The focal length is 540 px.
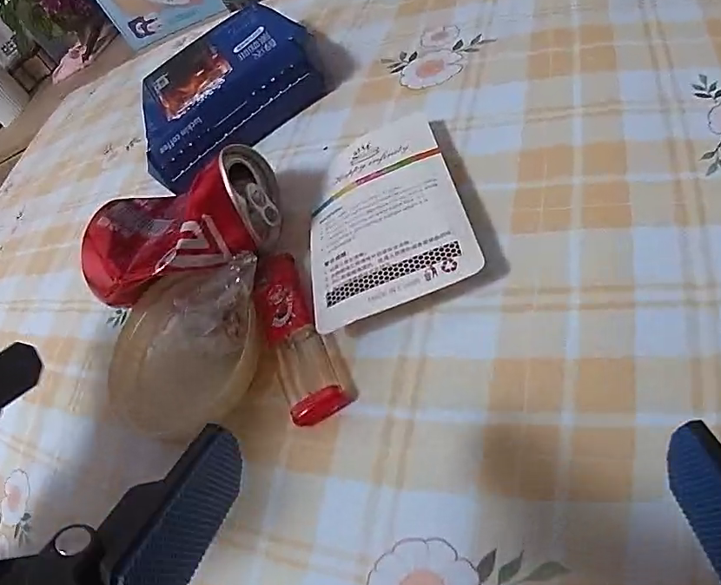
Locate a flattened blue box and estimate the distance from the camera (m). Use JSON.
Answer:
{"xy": [234, 95], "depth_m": 0.310}

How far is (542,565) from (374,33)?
1.144 feet

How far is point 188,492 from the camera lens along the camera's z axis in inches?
3.57

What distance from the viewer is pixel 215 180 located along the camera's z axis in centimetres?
22.7

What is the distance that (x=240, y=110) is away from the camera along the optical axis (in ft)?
1.031

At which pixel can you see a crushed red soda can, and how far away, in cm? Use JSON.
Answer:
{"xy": [178, 238], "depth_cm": 22.4}

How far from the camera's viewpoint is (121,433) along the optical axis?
25.0cm

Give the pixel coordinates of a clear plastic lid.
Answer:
(187,368)

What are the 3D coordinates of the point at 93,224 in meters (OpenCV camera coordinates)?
(-0.140, -0.034, 0.252)

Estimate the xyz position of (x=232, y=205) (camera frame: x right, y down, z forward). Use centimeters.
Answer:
(-5.6, -3.7, 22.7)

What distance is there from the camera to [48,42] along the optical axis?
3.501 feet

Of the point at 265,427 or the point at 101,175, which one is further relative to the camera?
the point at 101,175

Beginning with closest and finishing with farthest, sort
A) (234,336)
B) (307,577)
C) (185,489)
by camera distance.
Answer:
(185,489)
(307,577)
(234,336)

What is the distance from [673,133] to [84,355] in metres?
0.343

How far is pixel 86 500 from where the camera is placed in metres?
0.238

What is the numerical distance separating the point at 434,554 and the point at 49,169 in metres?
0.591

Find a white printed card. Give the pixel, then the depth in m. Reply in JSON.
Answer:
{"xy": [400, 225], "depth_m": 0.219}

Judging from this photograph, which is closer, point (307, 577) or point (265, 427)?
point (307, 577)

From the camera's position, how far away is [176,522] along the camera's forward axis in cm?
8.6

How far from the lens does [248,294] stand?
22.8 cm
